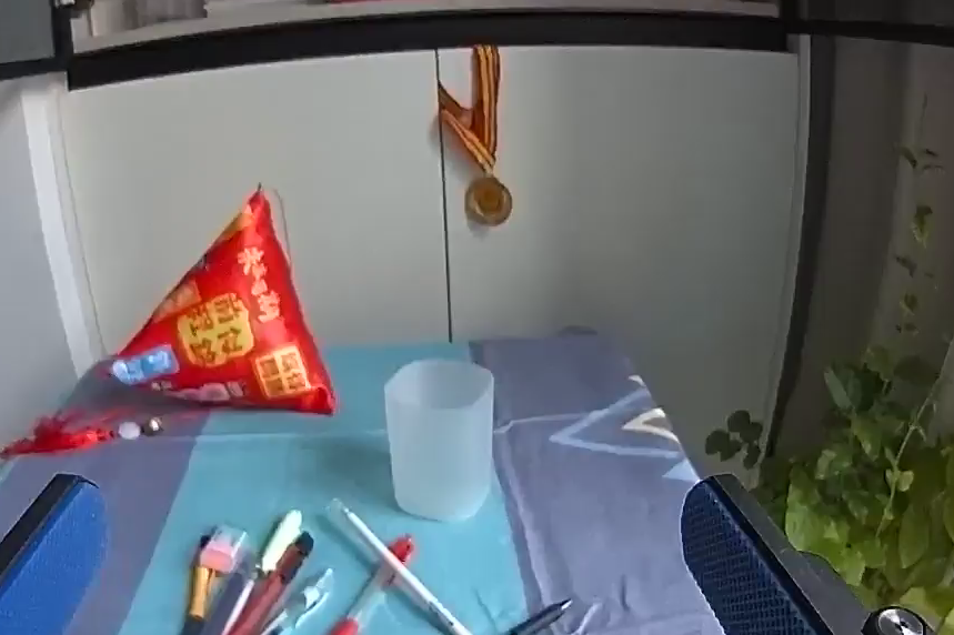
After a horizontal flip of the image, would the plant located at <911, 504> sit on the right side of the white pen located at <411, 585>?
No
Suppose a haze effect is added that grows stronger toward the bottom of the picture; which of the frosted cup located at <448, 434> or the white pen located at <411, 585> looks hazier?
The white pen
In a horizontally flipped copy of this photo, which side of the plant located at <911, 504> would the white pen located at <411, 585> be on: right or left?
Right
